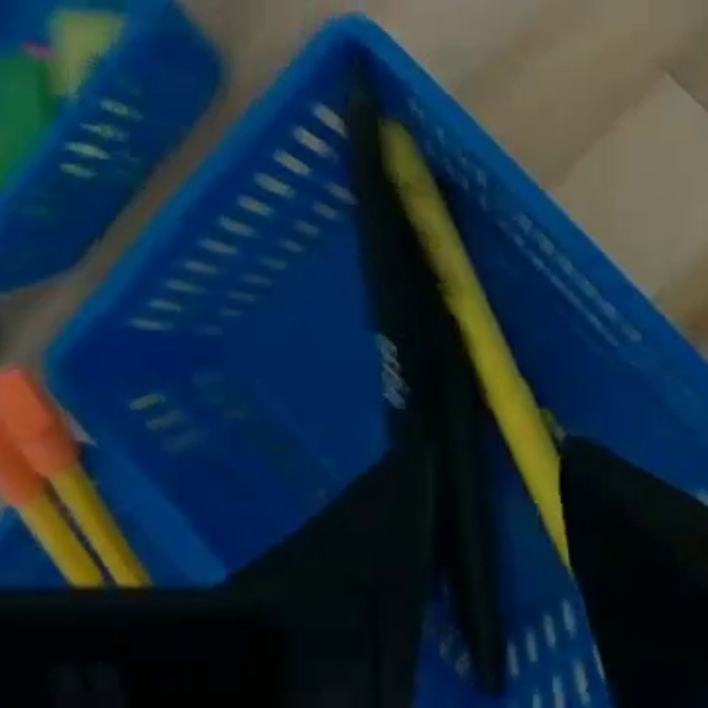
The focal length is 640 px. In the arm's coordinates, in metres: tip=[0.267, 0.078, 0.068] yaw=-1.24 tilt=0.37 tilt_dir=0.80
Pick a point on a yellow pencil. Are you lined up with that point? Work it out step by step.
Yellow pencil: at (512, 402)
Spot straight below the gripper: (525, 430)
Error right in the image ≈ -0.004 m
Error up in the image ≈ 0.008 m
Image right, in the arm's axes = (cos(yaw), sin(yaw)) = (cos(-1.24), sin(-1.24)) = (0.325, -0.946)
Image up, in the arm's axes = (-sin(yaw), cos(yaw)) = (0.946, 0.325)
Move = error right × image right + error up × image up = -0.004 × (0.325, -0.946) + 0.008 × (0.946, 0.325) = (0.006, 0.006) m
Target = tip + move = (0.267, 0.078) + (0.006, 0.006) = (0.273, 0.084) m
Distance to move = √(0.006² + 0.006²) = 0.008 m
Lined up (within 0.02 m)? 0.008 < 0.02, so yes
